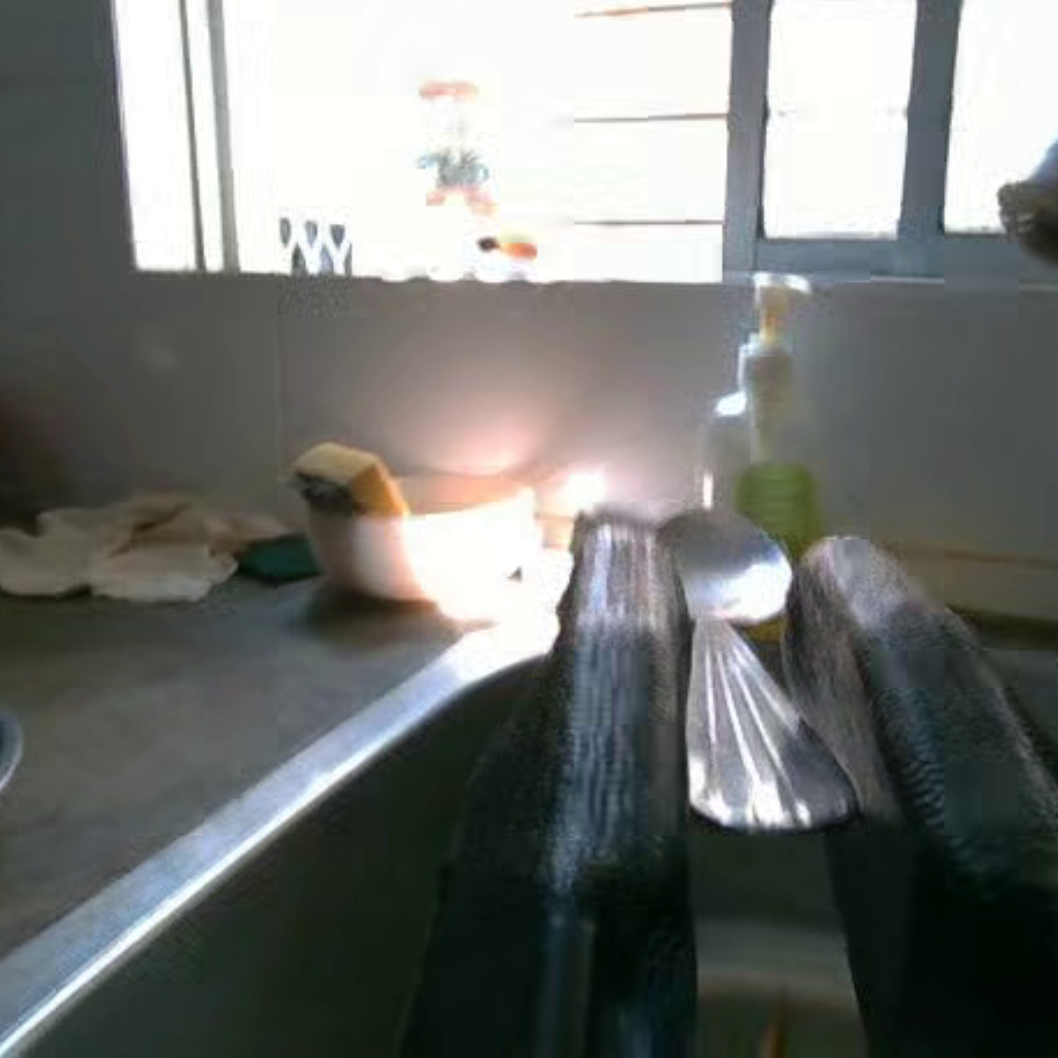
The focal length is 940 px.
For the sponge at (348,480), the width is 4 cm.
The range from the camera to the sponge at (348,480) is 51 cm.
